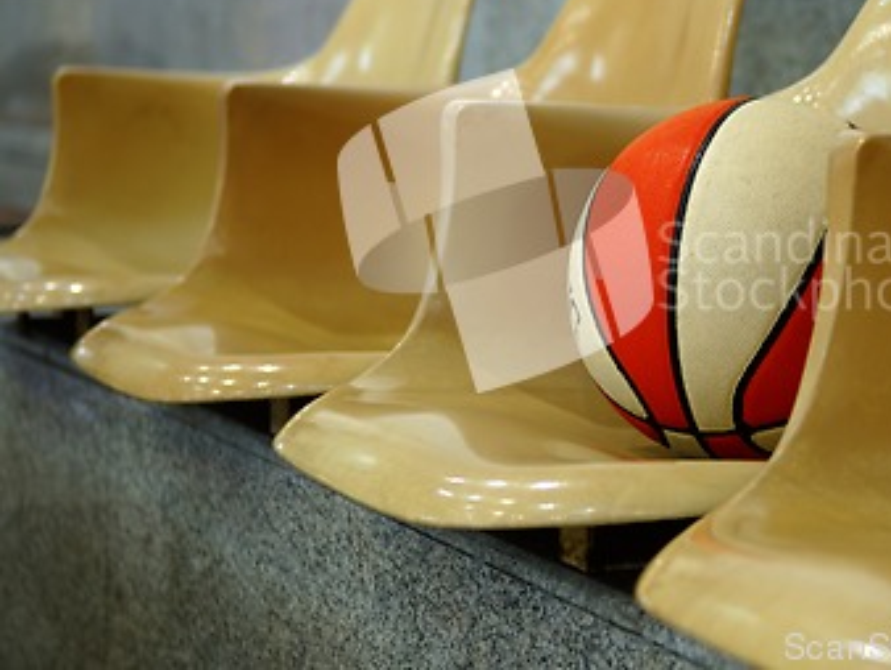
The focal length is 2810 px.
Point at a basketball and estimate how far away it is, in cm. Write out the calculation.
Position in the image: (705, 273)
Edge pixels: (670, 447), (742, 101)
Span in pixels = √((742 - 670)² + (447 - 101)²) = 353 px
Physical span ≈ 22.7 cm
Distance from the camera = focal length · physical span / span in pixels = 2810 · 22.7 / 353 = 180.7 cm
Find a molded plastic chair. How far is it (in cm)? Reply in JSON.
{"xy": [884, 85], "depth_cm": 205.8}
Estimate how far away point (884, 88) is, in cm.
205.7
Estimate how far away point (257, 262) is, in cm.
239.6
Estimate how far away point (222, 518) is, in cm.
229.3
